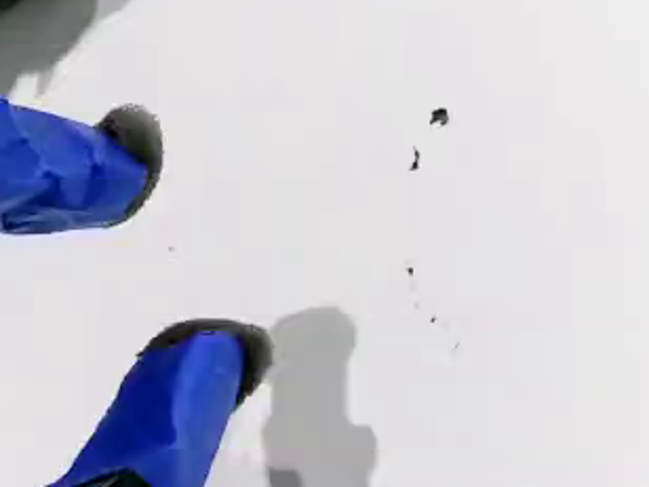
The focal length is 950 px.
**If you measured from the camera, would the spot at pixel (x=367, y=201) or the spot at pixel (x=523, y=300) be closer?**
the spot at pixel (x=523, y=300)

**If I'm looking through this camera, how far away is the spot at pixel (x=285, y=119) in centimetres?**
18.8 centimeters

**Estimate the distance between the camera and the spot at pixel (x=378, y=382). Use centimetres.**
15.4 centimeters

